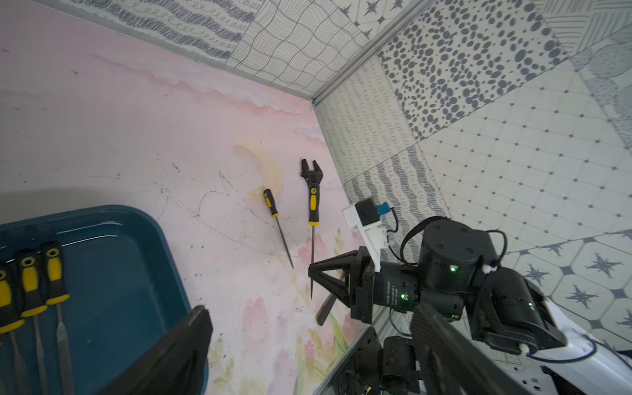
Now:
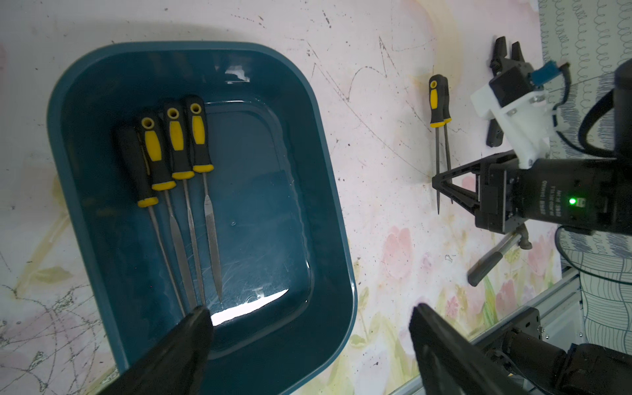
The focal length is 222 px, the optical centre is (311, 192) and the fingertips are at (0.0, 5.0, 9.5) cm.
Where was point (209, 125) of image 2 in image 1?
[66, 261]
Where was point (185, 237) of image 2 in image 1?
[31, 369]
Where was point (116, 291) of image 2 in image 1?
out of view
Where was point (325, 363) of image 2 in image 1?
out of view
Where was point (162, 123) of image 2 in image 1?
[13, 273]
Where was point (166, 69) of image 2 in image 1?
[22, 231]
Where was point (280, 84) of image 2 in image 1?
[133, 224]
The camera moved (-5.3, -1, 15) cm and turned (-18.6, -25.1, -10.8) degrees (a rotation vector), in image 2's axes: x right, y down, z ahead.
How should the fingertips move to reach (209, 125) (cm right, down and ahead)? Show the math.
Match in image 1: (66, 261)
Lens distortion: small, but non-square pixels can throw off triangulation
Depth ≈ 20.8 cm
Right of the camera ≈ -9.6 cm
Down from the camera ≈ -5.8 cm
From the fingertips = (right, down, depth) - fingertips = (-9.6, -5.8, 20.8) - (0.0, 5.0, 9.5) = (-9.6, -10.8, 11.3) cm
Is that point where the fingertips would close? no
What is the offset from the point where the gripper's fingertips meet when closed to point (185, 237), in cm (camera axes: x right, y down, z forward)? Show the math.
Match in image 1: (31, 369)
Lens distortion: small, but non-square pixels can throw off triangulation
Depth ≈ 19.8 cm
Right of the camera ≈ -11.3 cm
Down from the camera ≈ 3.7 cm
From the fingertips = (right, down, depth) - fingertips = (-11.3, 3.7, 19.8) - (0.0, 5.0, 9.5) = (-11.3, -1.3, 10.3) cm
Is that point where the fingertips would close? no
